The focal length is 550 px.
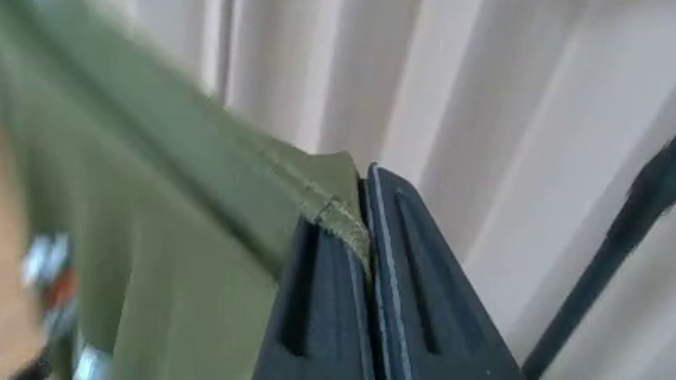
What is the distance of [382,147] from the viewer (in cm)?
86.3

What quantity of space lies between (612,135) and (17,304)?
107.7 cm

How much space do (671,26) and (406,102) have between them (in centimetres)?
33.7

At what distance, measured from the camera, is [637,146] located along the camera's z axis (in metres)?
0.675

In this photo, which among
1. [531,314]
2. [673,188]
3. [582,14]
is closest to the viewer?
[673,188]

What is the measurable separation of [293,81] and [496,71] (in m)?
0.322

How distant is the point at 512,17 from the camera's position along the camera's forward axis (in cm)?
66.6

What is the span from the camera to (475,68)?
0.725m

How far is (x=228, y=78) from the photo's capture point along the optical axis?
864mm

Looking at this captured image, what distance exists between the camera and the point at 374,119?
2.699ft

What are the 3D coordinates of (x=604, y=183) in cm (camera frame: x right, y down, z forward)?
(34.0, -0.8, 71.7)

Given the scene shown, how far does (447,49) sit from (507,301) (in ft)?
1.361

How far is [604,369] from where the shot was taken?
0.749 m

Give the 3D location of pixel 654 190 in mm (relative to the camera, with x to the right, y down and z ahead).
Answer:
(233, 0, 413)

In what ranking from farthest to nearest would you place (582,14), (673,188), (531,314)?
(531,314) > (582,14) > (673,188)

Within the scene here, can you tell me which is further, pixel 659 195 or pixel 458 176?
pixel 458 176

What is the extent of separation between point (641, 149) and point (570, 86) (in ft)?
0.374

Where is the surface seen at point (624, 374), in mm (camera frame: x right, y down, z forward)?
(377, 243, 730)

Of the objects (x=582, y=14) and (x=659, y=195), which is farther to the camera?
(x=582, y=14)

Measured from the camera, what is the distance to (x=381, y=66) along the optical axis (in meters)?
0.768

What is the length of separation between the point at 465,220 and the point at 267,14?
42.2cm

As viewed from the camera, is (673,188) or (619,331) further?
(619,331)

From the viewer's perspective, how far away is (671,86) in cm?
62.8
